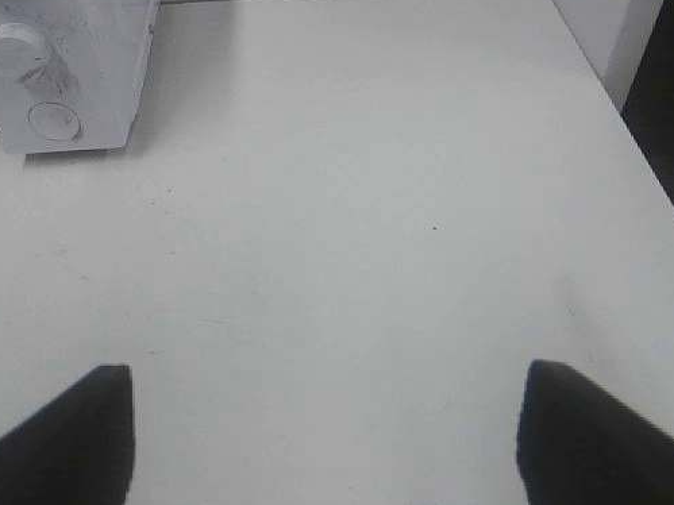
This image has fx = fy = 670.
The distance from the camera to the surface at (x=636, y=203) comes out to 0.492 meters.
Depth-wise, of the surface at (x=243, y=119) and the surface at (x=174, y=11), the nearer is the surface at (x=243, y=119).
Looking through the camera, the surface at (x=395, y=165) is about 0.522 meters away.
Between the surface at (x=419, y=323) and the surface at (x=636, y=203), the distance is 0.195 meters.
